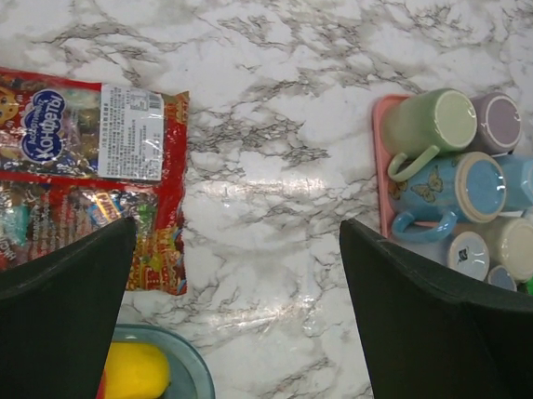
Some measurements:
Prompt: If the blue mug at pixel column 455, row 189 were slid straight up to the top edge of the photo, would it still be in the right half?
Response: yes

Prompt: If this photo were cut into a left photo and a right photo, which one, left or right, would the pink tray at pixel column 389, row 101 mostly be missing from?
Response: left

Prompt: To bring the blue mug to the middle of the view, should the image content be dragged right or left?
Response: left

